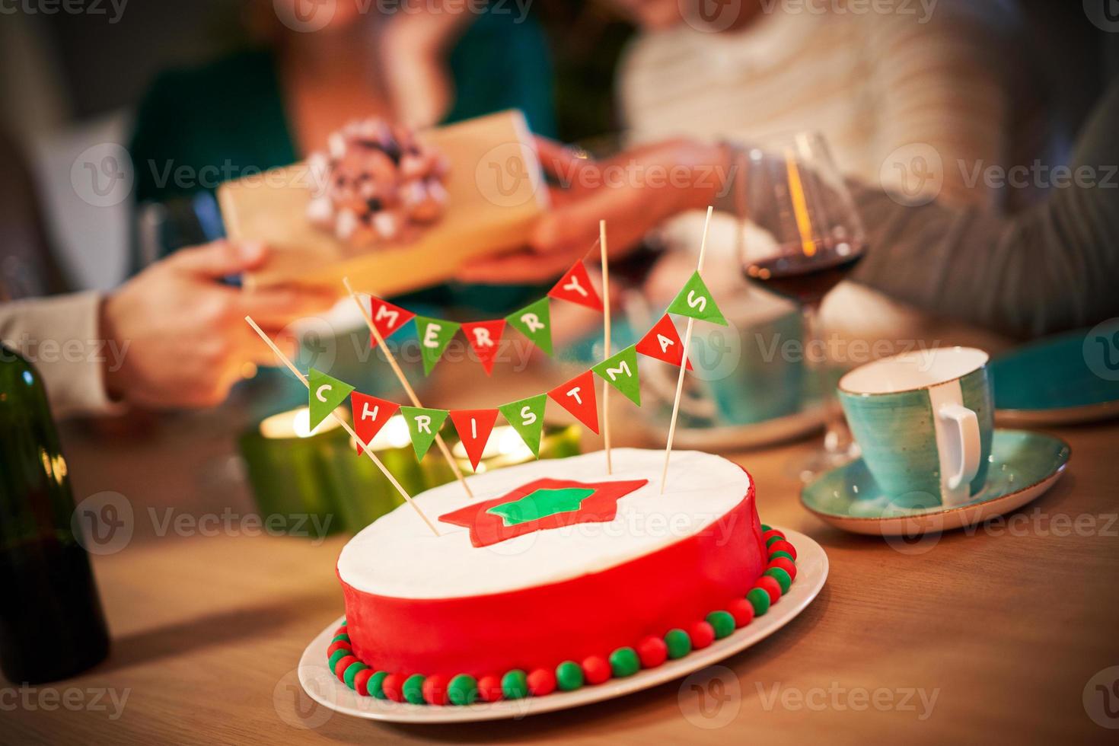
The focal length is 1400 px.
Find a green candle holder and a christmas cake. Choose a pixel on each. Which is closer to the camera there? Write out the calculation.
Green candle holder: at (355, 474), depth: about 92.9 cm
Christmas cake: at (555, 579), depth: about 63.8 cm
Compare the depths: 63.8 < 92.9
Answer: christmas cake
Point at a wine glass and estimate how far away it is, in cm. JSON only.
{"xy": [802, 253], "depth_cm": 88.0}
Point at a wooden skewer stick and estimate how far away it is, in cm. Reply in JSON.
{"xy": [683, 364], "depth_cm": 72.6}
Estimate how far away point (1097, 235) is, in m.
0.98
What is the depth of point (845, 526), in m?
0.75
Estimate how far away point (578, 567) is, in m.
0.64
